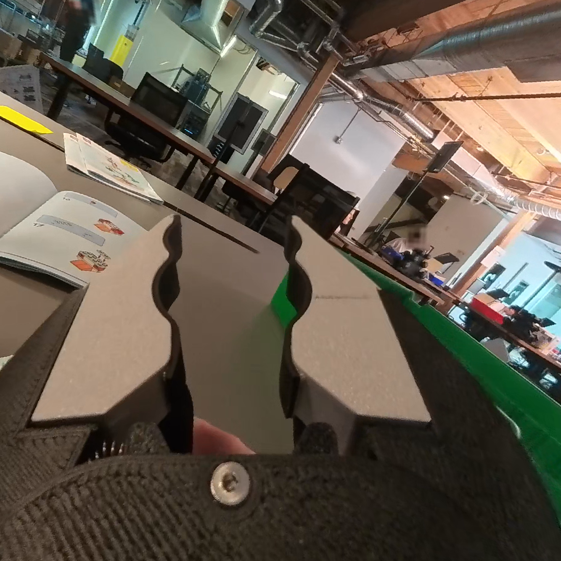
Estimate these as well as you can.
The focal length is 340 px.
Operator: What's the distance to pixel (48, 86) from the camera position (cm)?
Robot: 393.8 centimeters
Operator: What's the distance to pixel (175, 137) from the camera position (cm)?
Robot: 211.0 centimeters
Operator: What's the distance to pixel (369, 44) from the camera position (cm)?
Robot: 447.6 centimeters
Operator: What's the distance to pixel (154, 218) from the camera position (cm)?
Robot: 44.6 centimeters
